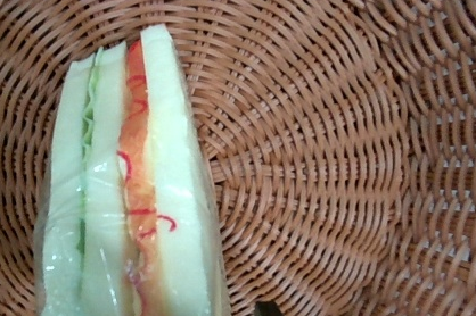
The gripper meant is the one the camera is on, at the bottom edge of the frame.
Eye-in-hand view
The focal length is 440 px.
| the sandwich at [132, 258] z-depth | 5 inches. |
